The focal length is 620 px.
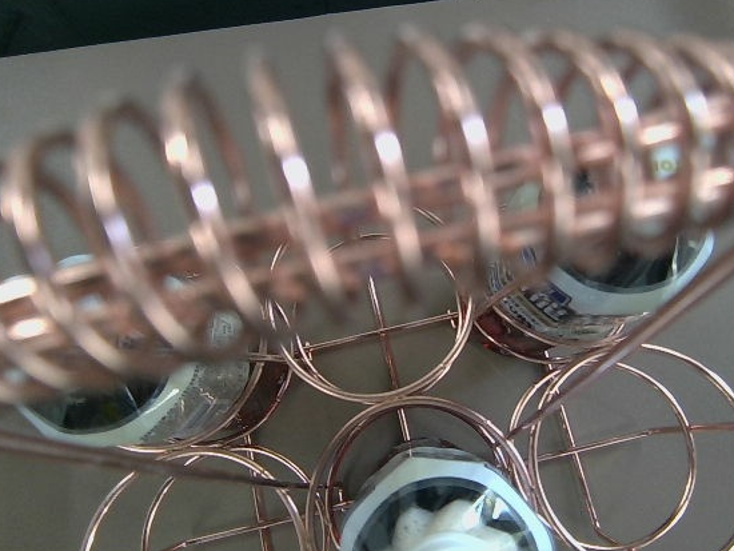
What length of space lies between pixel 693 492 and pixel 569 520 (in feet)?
0.231

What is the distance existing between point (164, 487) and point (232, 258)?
0.243 meters

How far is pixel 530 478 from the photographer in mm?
335

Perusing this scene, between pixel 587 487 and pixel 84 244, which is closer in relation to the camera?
pixel 587 487

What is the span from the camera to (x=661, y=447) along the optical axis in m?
0.340

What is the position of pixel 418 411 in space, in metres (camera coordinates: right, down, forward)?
(0.029, 0.076, 0.346)

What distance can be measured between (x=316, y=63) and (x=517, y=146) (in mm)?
138

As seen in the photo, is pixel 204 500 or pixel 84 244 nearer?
pixel 204 500

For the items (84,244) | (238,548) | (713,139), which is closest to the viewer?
(713,139)

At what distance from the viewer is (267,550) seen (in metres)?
0.332

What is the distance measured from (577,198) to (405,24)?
0.276m

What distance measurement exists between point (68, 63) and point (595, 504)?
41.3 centimetres

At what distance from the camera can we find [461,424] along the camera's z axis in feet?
1.126

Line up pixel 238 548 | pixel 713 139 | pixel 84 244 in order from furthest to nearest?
pixel 84 244, pixel 238 548, pixel 713 139

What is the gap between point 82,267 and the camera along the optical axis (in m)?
0.150

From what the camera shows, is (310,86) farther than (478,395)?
Yes

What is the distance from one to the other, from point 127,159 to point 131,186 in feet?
0.094

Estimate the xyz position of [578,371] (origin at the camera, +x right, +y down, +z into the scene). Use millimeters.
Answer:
(118, 54, 345)

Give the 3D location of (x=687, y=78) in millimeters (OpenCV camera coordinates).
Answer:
(94, -58, 177)

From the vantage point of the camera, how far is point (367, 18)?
404mm

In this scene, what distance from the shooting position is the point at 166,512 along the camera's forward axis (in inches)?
13.31

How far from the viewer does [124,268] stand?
0.143 m

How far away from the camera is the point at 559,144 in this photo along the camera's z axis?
157 millimetres
